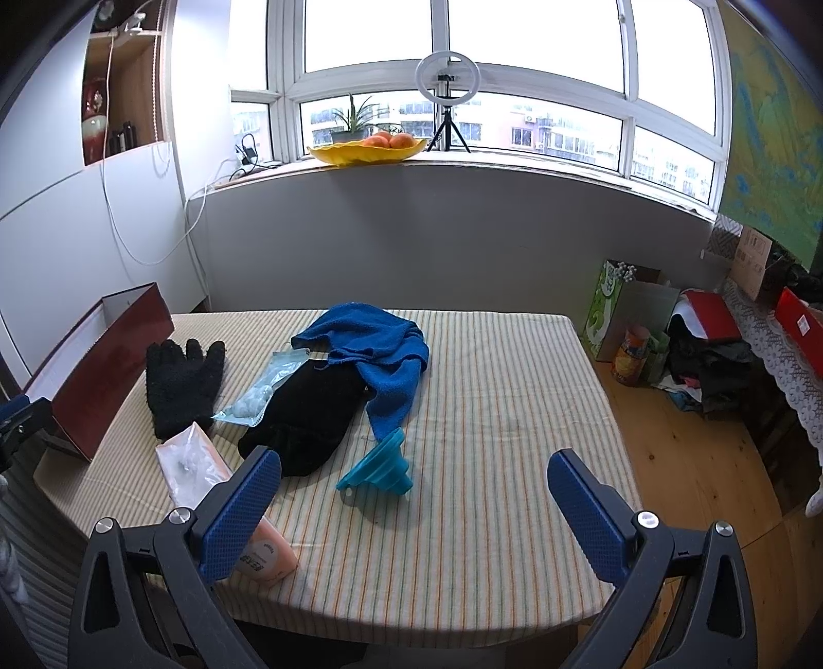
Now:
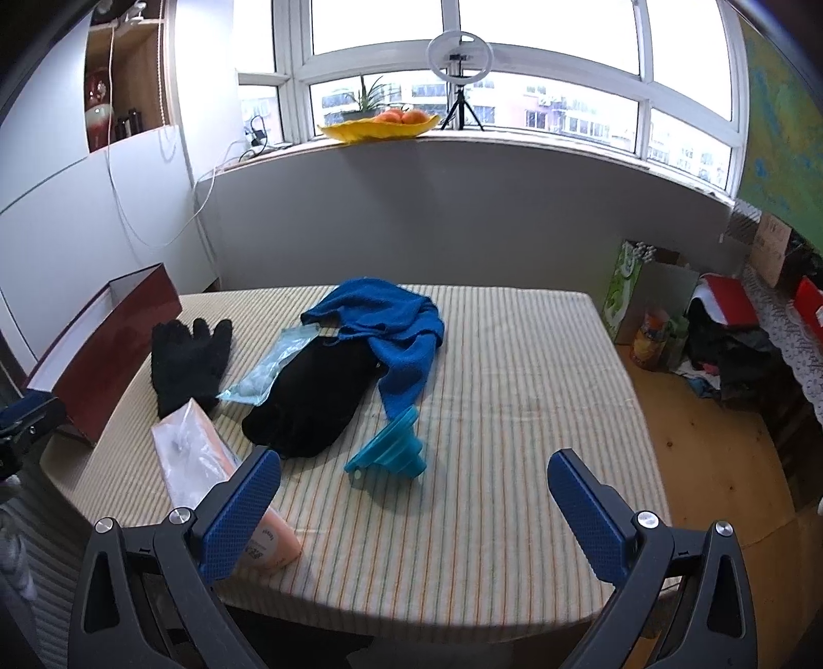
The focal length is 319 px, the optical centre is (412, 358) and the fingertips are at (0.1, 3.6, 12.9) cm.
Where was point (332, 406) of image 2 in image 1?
[323, 428]
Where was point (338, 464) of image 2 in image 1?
[330, 483]
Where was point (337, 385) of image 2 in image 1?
[327, 408]
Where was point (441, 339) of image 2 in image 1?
[426, 363]
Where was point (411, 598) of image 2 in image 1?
[401, 605]
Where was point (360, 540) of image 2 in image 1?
[353, 553]
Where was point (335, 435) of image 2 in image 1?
[327, 456]
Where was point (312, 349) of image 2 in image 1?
[303, 373]
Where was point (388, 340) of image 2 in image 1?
[375, 364]
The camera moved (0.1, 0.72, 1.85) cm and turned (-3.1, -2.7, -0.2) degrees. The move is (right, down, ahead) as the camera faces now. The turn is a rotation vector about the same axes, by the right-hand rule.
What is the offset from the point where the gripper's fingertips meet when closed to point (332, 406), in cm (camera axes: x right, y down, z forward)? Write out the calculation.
In image 1: (323, 428)
Lens distortion: small
Corrected for the turn = (323, 428) rotated by (3.1, 2.7, 0.2) degrees = (340, 409)
Disparity in x = 340 - 332 = 8 px, too small to triangulate
Depth by eye ≈ 26.6 cm
Right of the camera ≈ -6.9 cm
Down from the camera ≈ 4.1 cm
From the fingertips = (right, down, depth) - fingertips = (-6.9, 4.1, 26.6) - (0.1, 3.6, 12.9) = (-7.0, 0.5, 13.7) cm
If I closed now, would that point be between the fingertips? no
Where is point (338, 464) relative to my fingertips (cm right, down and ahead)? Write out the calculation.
In image 1: (330, 483)
Lens distortion: small
Corrected for the turn = (330, 483) rotated by (3.1, 2.7, 0.2) degrees = (347, 462)
Disparity in x = 347 - 338 = 9 px, too small to triangulate
Depth by eye ≈ 25.0 cm
Right of the camera ≈ -6.2 cm
Down from the camera ≈ 8.8 cm
From the fingertips = (right, down, depth) - fingertips = (-6.2, 8.8, 25.0) - (0.1, 3.6, 12.9) = (-6.3, 5.2, 12.1) cm
If I closed now, would that point be between the fingertips? no
